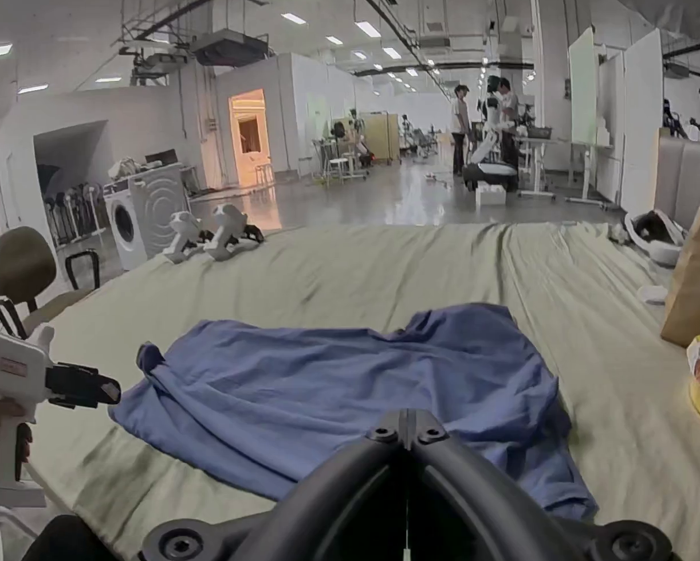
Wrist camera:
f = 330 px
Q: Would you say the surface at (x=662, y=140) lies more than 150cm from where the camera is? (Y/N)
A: N
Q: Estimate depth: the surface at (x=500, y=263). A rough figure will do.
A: 73cm
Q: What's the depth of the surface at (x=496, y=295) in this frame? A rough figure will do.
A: 59cm
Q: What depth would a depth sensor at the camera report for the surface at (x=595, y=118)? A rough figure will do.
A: 263cm
